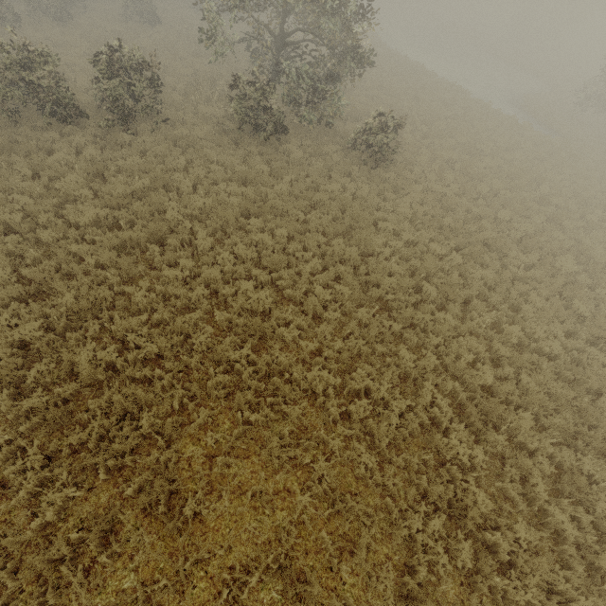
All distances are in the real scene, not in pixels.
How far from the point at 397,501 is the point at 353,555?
1317 mm

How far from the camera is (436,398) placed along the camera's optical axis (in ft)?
25.6

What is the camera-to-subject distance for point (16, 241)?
8.33 m

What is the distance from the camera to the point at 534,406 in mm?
7605

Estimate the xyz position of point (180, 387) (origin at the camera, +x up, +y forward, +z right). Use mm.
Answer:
(-1831, 6547, -2649)

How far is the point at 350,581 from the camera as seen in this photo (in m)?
5.26

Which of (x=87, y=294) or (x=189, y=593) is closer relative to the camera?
(x=189, y=593)

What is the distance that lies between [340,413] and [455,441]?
99.2 inches

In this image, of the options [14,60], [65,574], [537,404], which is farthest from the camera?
[14,60]

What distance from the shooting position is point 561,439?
7348mm

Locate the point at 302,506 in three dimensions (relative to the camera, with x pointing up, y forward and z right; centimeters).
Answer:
(-383, 572, -1)

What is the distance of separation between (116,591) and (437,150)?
21761 mm

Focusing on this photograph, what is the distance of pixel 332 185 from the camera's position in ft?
41.3

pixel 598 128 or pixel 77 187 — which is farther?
pixel 598 128

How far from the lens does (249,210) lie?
37.1 feet

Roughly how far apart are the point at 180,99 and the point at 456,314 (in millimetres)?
16924

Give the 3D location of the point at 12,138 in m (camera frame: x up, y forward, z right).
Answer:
(6.26, 11.54, -11.05)

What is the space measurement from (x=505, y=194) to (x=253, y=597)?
18376 mm

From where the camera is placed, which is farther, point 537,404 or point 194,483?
point 537,404

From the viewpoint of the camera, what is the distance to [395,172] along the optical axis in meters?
14.8

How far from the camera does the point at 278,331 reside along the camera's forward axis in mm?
7977

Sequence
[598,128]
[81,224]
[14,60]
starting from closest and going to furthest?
[81,224] < [14,60] < [598,128]
